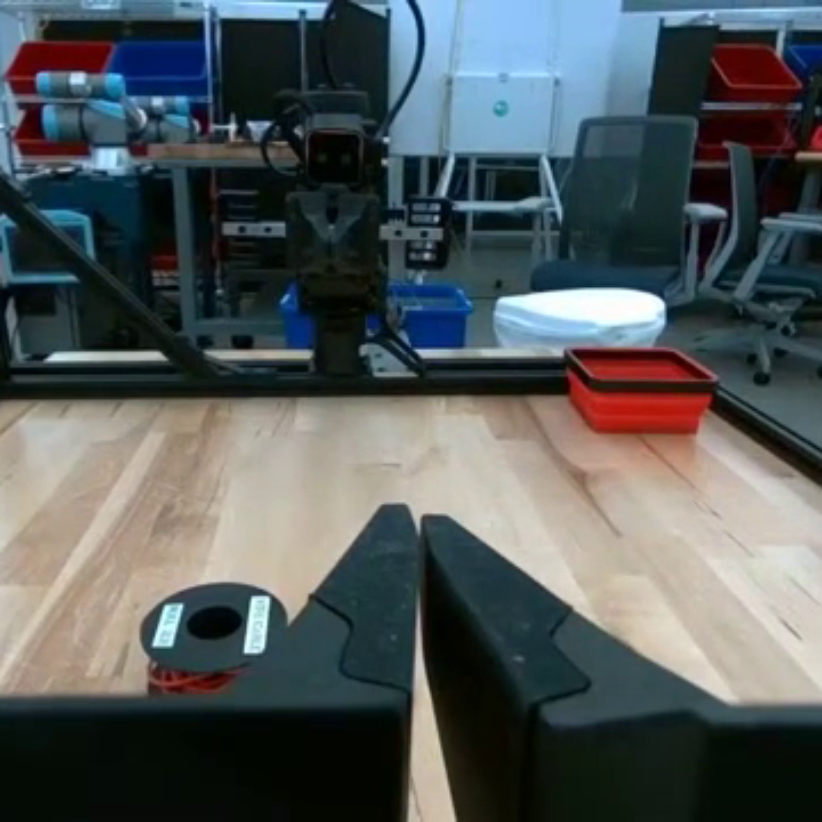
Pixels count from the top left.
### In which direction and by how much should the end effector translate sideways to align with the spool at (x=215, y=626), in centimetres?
Left 7.4 cm.

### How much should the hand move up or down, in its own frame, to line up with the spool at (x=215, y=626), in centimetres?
Down 16.1 cm.

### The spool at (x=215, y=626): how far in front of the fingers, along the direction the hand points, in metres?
0.197 m.

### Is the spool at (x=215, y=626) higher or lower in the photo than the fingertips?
Lower.

